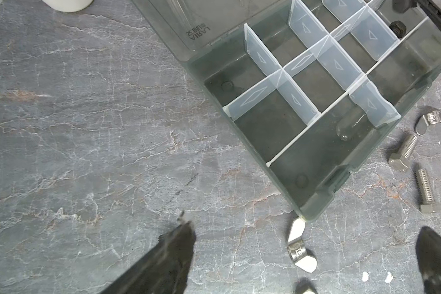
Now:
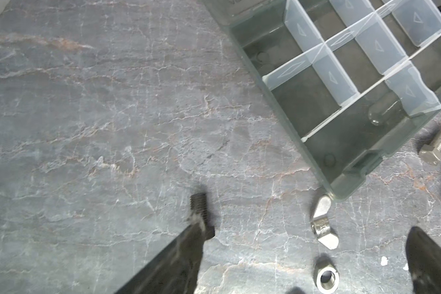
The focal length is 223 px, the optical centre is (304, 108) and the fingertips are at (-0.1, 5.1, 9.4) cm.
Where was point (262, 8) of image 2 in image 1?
[221, 41]
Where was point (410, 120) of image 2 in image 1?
[377, 131]
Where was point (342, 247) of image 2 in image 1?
[321, 269]
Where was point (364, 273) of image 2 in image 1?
[346, 293]
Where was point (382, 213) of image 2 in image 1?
[358, 227]
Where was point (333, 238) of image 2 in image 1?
[310, 260]
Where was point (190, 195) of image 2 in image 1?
[159, 236]
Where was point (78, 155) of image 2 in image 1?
[36, 209]
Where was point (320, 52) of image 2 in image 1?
[281, 77]
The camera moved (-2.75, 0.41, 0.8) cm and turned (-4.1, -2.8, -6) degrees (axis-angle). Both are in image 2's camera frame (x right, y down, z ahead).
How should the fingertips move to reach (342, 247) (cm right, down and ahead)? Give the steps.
In image 1: (321, 269)
Lens distortion: small
With the camera's turn undone = (321, 269) rotated by (4.1, 2.8, 6) degrees = (316, 248)
Disparity in x = 316 − 342 = -26 px
Pixels from centre = 316 − 304 = 12 px
Depth = (focal length × move right − pixels from centre × move ahead) / disparity = (223 × (-2.75) − 12 × 0.8) / (-26) = (-613.25 − 9.6) / (-26) = -622.85 / (-26) = 24.0 cm
Right of the camera ≈ 4.1 cm
Down from the camera ≈ 14.0 cm
From the fingertips = (right, down, depth) − fingertips = (4.1, 14.0, 24.0) − (-0.1, 5.1, 9.4) = (4.2, 8.9, 14.6) cm
Would the fingertips close on that exact spot? no
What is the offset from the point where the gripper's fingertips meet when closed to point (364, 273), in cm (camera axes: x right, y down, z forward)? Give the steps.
In image 1: (346, 293)
Lens distortion: small
With the camera's turn undone = (346, 293) rotated by (4.1, 2.8, 6) degrees = (337, 273)
Disparity in x = 337 − 364 = -27 px
Pixels from centre = 337 − 304 = 33 px
Depth = (focal length × move right − pixels from centre × move ahead) / disparity = (223 × (-2.75) − 33 × 0.8) / (-27) = (-613.25 − 26.4) / (-27) = -639.65 / (-27) = 23.7 cm
Right of the camera ≈ 6.4 cm
Down from the camera ≈ 16.5 cm
From the fingertips = (right, down, depth) − fingertips = (6.4, 16.5, 23.7) − (-0.1, 5.1, 9.4) = (6.5, 11.4, 14.3) cm
Would the fingertips close on that exact spot? no
